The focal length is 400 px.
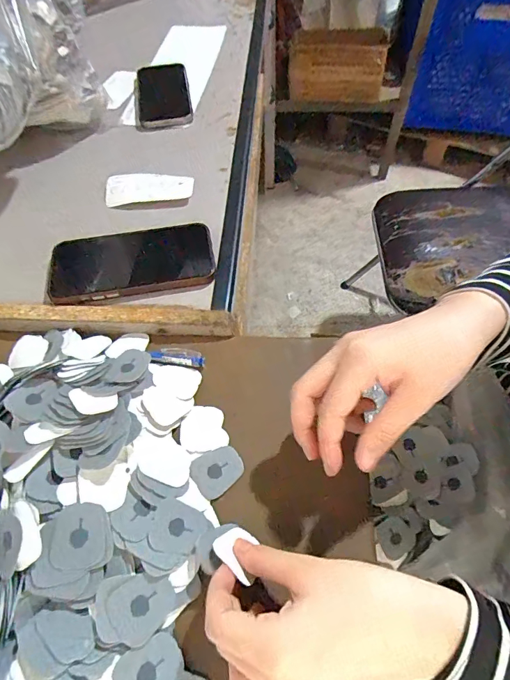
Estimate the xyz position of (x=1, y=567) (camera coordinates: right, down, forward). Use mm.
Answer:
(-160, 144, 256)

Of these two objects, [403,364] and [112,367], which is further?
[112,367]

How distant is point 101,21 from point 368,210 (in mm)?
1059

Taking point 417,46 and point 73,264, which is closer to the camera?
point 73,264

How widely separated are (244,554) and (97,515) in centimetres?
10.1

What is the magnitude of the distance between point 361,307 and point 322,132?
86.8cm

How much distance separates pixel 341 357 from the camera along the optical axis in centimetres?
26.7

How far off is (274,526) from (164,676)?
10.8cm

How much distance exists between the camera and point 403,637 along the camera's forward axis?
0.207 m

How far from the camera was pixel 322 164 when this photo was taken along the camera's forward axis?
166.7cm

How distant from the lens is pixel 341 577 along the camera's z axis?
9.13 inches

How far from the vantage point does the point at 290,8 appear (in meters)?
1.381

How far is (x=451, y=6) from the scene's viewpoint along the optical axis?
3.786ft

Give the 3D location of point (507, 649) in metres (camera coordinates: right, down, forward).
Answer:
(0.125, 0.153, 0.200)

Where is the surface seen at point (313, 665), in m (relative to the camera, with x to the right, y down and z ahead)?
(0.029, 0.160, 0.199)

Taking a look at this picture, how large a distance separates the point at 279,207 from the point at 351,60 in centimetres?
51.2

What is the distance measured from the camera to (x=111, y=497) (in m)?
0.280

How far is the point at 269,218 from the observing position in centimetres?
152.6

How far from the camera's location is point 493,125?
1.404 metres

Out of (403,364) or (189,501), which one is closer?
(403,364)

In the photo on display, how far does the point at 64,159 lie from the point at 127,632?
1.708 feet

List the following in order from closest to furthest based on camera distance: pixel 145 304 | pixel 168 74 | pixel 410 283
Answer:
pixel 145 304
pixel 168 74
pixel 410 283

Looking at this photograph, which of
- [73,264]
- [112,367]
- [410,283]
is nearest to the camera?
[112,367]
